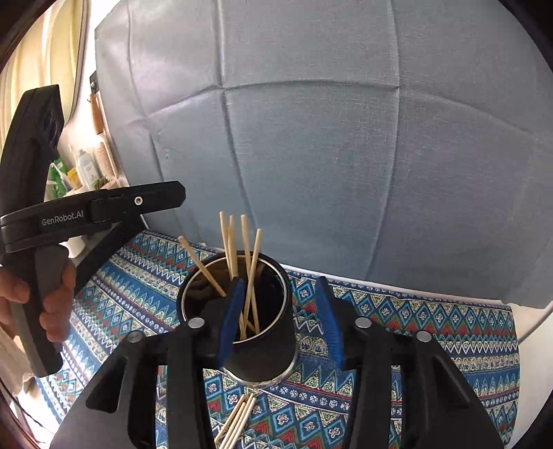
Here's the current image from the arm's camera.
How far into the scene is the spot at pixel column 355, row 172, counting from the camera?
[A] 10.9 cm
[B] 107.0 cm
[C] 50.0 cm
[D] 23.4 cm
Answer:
[D] 23.4 cm
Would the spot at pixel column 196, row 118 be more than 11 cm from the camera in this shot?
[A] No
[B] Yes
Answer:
[B] Yes
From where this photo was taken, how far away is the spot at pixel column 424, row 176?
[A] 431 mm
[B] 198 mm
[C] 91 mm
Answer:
[B] 198 mm
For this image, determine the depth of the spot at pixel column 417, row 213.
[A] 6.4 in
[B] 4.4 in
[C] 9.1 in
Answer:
[C] 9.1 in
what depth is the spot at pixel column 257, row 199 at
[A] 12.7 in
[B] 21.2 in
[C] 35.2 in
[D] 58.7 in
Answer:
[A] 12.7 in
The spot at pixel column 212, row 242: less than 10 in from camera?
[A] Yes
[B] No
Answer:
[B] No
